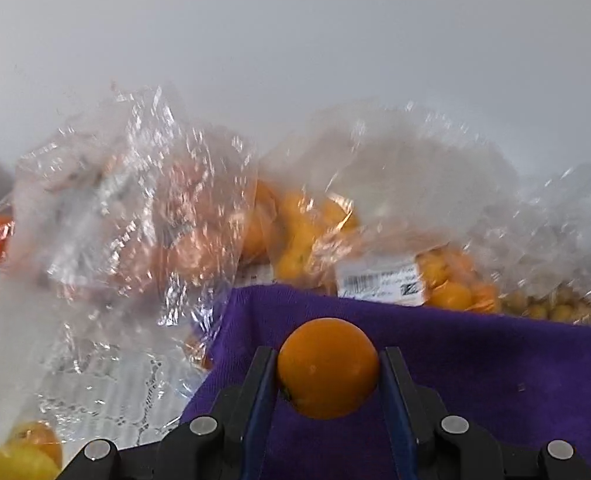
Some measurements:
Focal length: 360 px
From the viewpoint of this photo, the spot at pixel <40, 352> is 7.0 in away.
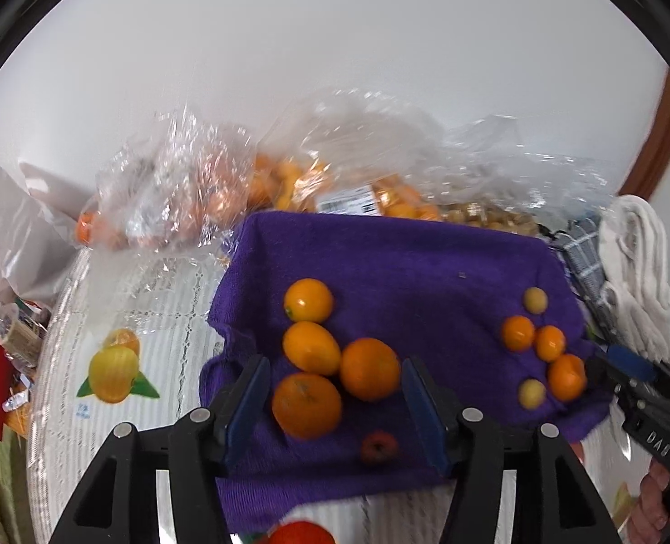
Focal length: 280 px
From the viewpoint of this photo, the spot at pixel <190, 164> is 8.6 in away.
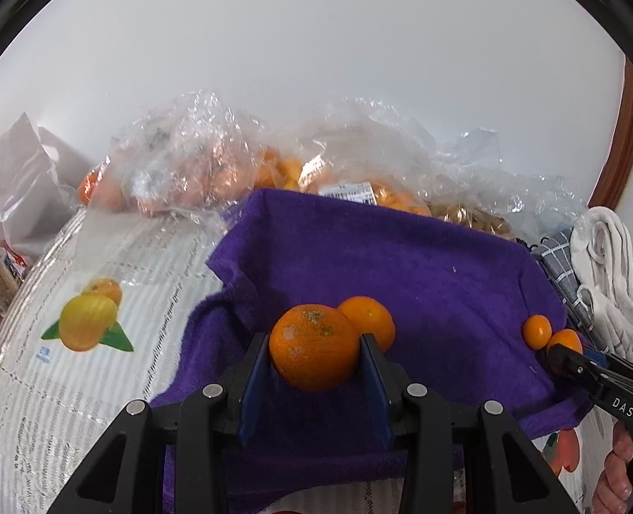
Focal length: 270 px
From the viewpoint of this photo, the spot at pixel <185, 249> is 7.9 in away.
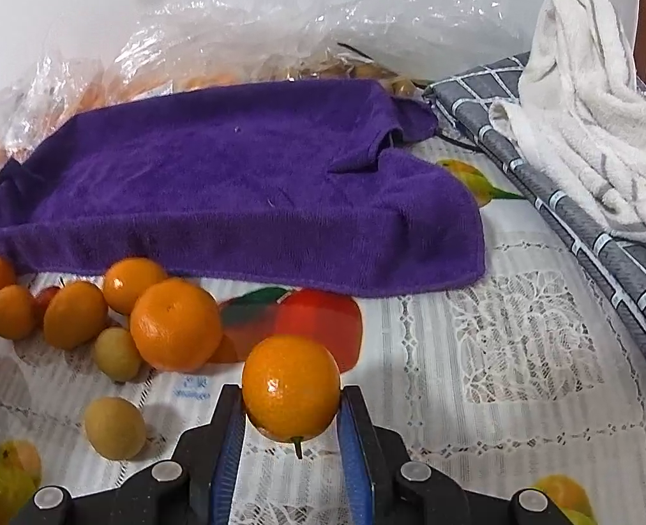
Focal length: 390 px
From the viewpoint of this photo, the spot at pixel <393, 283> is 7.7 in away.
